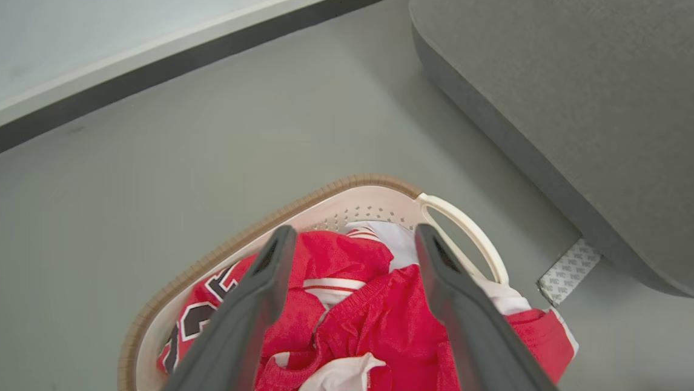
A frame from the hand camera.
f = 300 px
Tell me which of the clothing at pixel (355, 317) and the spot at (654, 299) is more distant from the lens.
The spot at (654, 299)
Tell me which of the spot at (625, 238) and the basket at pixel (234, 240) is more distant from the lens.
The spot at (625, 238)
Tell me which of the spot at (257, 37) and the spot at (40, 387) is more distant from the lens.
The spot at (257, 37)
